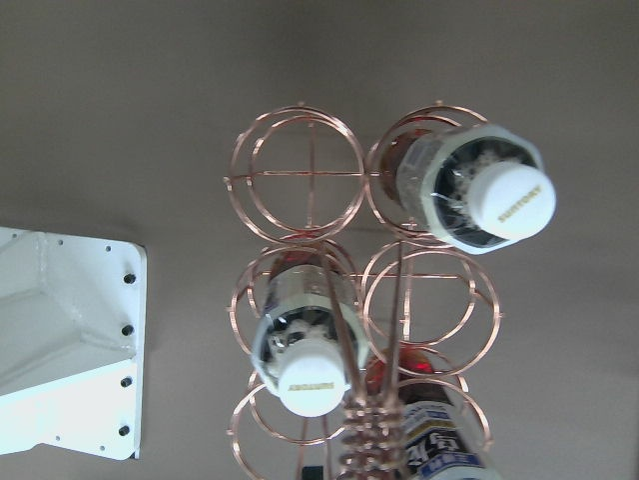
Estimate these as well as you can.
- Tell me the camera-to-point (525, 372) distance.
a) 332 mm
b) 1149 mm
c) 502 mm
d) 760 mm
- c
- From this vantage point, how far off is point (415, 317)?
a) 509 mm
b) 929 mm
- a
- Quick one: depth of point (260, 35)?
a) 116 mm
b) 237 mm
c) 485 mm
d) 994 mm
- c
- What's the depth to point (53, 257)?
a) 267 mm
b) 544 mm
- b
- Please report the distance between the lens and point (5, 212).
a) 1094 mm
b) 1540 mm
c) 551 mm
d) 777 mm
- c
